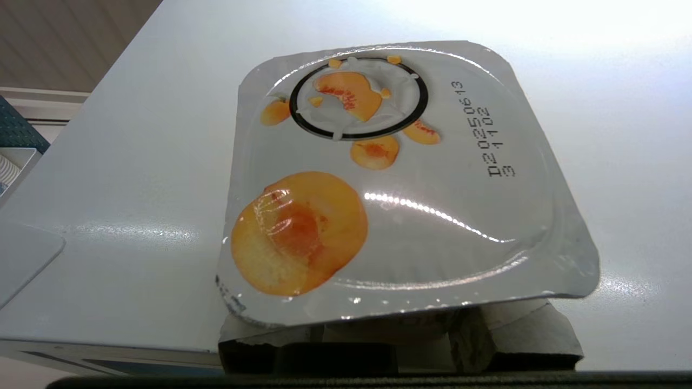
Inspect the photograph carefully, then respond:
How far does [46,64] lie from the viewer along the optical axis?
2.754ft

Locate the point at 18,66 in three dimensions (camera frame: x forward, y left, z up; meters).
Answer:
(0.851, 0.800, 0.314)

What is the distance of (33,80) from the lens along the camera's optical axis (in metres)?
0.884

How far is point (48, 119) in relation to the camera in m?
0.852

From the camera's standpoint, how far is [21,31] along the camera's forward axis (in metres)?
0.767

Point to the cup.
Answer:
[399, 179]

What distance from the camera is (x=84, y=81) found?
86.8 cm

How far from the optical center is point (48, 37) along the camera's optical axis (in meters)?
0.772

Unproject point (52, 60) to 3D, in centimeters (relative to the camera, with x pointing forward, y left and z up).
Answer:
(82.5, 69.7, 31.9)

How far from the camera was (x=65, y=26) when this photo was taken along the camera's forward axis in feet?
2.437

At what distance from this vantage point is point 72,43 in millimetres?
779
